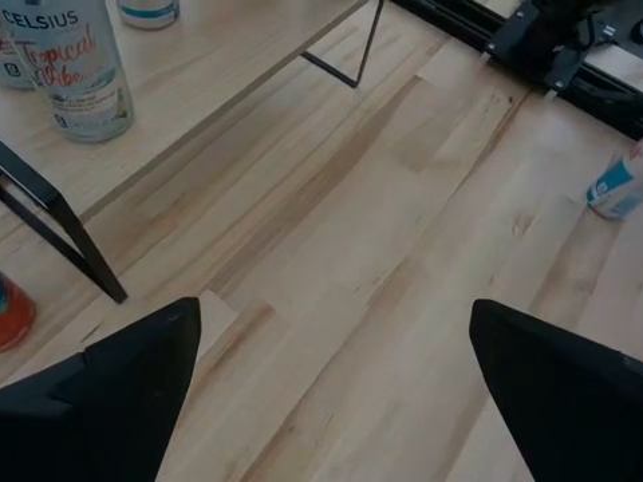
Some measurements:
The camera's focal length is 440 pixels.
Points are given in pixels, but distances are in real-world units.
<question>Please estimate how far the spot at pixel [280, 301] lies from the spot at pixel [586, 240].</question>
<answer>~37.1 centimeters</answer>
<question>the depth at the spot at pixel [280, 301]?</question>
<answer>~42.4 centimeters</answer>
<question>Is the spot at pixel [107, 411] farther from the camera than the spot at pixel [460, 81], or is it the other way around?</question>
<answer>the spot at pixel [460, 81]</answer>
